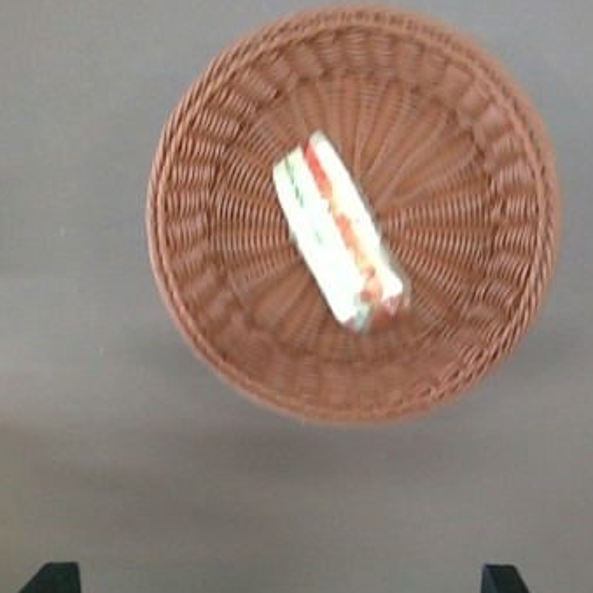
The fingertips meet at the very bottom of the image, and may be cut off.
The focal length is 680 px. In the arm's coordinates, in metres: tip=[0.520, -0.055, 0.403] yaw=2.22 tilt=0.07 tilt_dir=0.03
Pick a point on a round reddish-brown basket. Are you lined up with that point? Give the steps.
Round reddish-brown basket: at (195, 296)
Spot straight below the gripper: (338, 315)
Gap right in the image ≈ -0.108 m
Gap up in the image ≈ 0.020 m
Image right, in the arm's axes = (cos(yaw), sin(yaw)) = (cos(2.22), sin(2.22)) = (-0.605, 0.797)
Image up, in the arm's axes = (-sin(yaw), cos(yaw)) = (-0.797, -0.605)
Move = gap right × image right + gap up × image up = -0.108 × (-0.605, 0.797) + 0.020 × (-0.797, -0.605) = (0.049, -0.098) m
New position = tip + move = (0.520, -0.055) + (0.049, -0.098) = (0.569, -0.153) m
Distance to move = √(0.049² + (-0.098)²) = 0.110 m
Lined up (within 0.02 m)? 0.110 ≥ 0.02, so no
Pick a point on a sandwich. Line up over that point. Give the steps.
Sandwich: at (336, 235)
Spot straight below the gripper: (338, 315)
Gap right in the image ≈ 0.002 m
Gap up in the image ≈ 0.067 m
Image right, in the arm's axes = (cos(yaw), sin(yaw)) = (cos(2.22), sin(2.22)) = (-0.605, 0.797)
Image up, in the arm's axes = (-sin(yaw), cos(yaw)) = (-0.797, -0.605)
Move = gap right × image right + gap up × image up = 0.002 × (-0.605, 0.797) + 0.067 × (-0.797, -0.605) = (-0.055, -0.039) m
New position = tip + move = (0.520, -0.055) + (-0.055, -0.039) = (0.465, -0.094) m
Distance to move = √((-0.055)² + (-0.039)²) = 0.067 m
Lined up already (within 0.02 m)? 0.067 ≥ 0.02, so no
